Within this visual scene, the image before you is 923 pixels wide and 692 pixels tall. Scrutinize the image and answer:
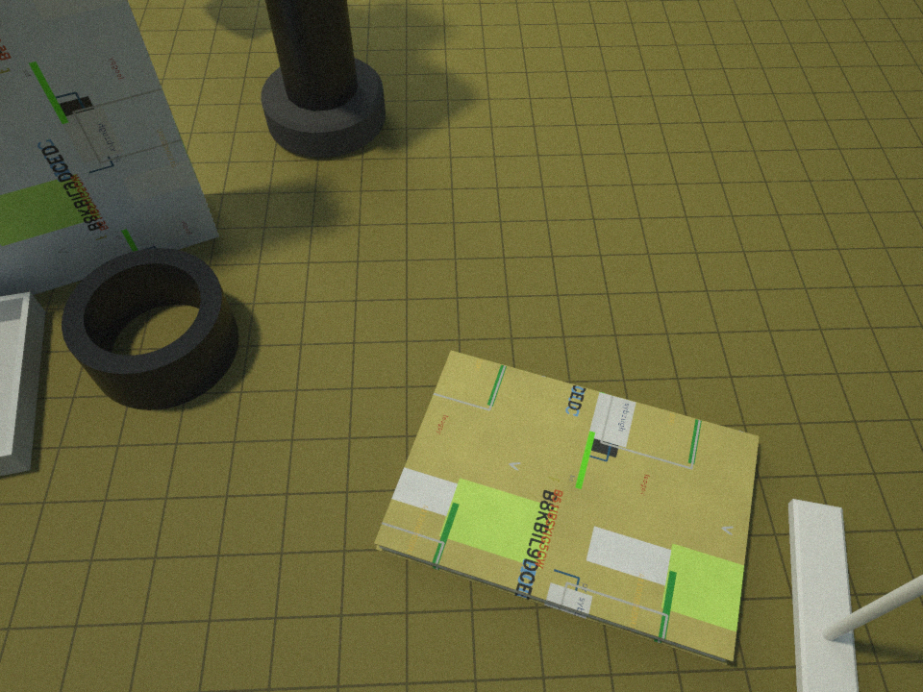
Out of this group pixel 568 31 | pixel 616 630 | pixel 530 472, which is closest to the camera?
pixel 616 630

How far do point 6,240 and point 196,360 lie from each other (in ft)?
0.541

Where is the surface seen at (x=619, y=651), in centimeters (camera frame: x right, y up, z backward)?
(9.0, -17.5, -42.3)

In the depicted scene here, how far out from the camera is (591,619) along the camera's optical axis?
1.417 ft

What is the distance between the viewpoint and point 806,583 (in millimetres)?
433

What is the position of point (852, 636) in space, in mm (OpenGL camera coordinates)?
(221, -164, -418)

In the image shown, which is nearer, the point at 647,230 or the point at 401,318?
the point at 401,318

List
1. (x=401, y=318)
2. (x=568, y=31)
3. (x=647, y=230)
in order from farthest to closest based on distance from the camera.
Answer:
1. (x=568, y=31)
2. (x=647, y=230)
3. (x=401, y=318)

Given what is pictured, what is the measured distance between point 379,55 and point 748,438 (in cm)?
49.7

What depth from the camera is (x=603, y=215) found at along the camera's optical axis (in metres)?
0.608

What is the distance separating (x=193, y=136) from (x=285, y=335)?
0.238 m

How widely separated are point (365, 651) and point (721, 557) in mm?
216

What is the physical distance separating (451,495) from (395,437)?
0.060 m

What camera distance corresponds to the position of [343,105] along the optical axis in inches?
24.72

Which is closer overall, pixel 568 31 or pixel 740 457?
pixel 740 457

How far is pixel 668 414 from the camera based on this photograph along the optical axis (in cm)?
49.4

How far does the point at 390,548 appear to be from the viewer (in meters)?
0.443

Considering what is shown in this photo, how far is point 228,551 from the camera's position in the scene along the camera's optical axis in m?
0.453

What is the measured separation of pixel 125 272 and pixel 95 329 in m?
0.044

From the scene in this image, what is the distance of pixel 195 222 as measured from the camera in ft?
1.869

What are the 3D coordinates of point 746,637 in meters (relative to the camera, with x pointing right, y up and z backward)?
(0.165, -0.169, -0.428)

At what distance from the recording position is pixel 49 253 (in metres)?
0.535

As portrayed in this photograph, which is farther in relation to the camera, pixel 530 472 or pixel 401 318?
pixel 401 318
